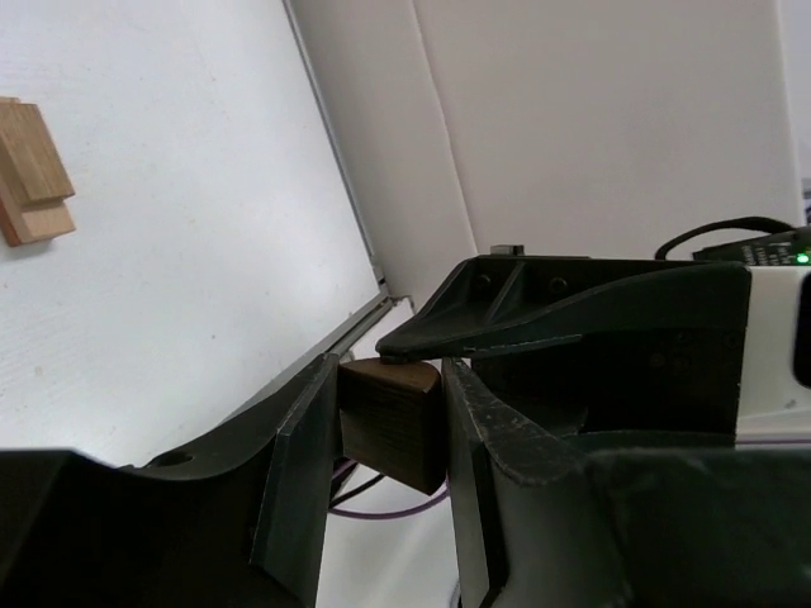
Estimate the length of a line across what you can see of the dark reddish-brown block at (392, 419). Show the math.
True size ≈ 3.1 cm
Edge pixels: (392, 364), (392, 478)
Size in pixels = 478 - 364 = 114 px
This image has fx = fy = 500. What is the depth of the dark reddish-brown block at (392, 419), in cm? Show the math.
Depth = focal length * true size / size in pixels = 500 * 3.1 / 114 = 13.6 cm
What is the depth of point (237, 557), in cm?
6.4
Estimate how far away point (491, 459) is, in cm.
7.3
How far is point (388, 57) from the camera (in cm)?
67.1
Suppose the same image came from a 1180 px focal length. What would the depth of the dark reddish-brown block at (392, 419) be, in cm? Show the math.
Depth = focal length * true size / size in pixels = 1180 * 3.1 / 114 = 32.1 cm
